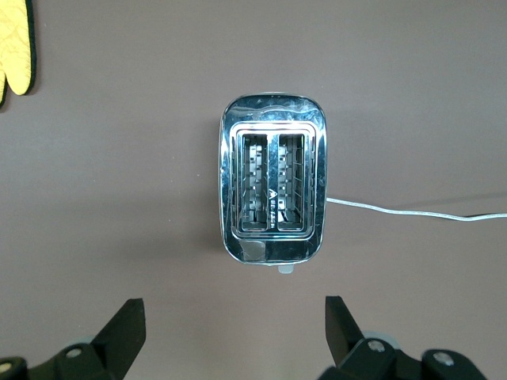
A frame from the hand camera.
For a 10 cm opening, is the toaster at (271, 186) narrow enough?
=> No.
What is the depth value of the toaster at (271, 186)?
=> 43.7 cm.
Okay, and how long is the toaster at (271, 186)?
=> 24.4 cm.
